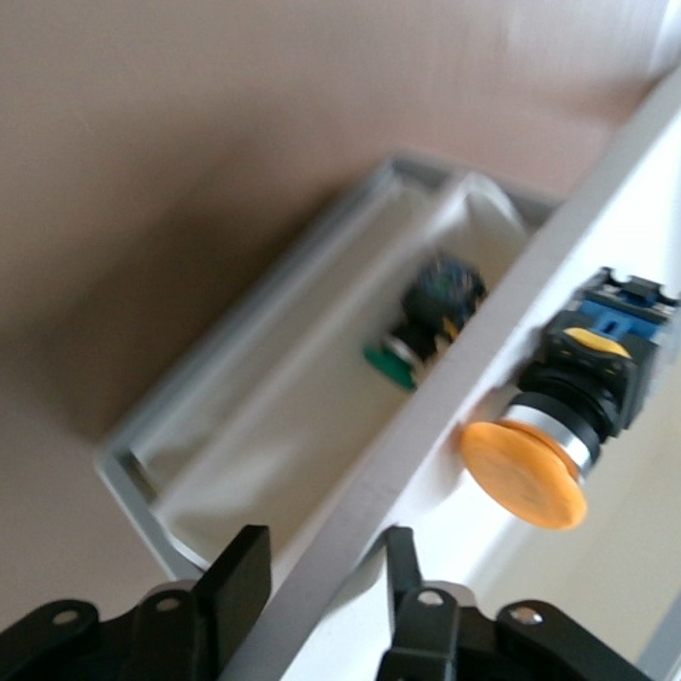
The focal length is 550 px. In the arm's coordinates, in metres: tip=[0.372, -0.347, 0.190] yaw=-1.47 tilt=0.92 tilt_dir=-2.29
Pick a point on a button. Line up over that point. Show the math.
Button: pixel (561, 427)
Spot straight below the gripper: (324, 554)
Offset right in the picture ≈ 0.057 m
Offset up in the picture ≈ 0.040 m
Picture right, in the arm's axes = (cos(yaw), sin(yaw)) = (cos(-1.47), sin(-1.47)) = (0.101, -0.995)
Picture up, in the arm's axes = (-sin(yaw), cos(yaw)) = (0.995, 0.101)
Move = offset right × picture right + offset up × picture up = 0.057 × (0.101, -0.995) + 0.040 × (0.995, 0.101) = (0.046, -0.053) m
Target = tip + move = (0.372, -0.347) + (0.046, -0.053) = (0.418, -0.400) m
Length of the move = √(0.046² + (-0.053)²) = 0.070 m
Already lined up (within 0.02 m)? 0.070 ≥ 0.02, so no
